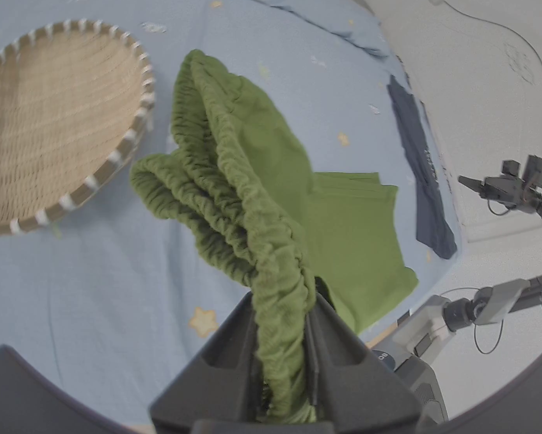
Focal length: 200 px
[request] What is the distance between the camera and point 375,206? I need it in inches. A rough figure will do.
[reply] 16
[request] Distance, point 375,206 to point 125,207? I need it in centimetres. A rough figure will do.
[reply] 44
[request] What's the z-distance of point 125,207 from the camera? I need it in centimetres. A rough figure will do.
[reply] 21
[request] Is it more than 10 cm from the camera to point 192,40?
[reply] yes
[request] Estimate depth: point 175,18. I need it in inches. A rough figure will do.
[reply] 10
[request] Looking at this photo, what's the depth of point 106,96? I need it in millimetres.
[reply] 199
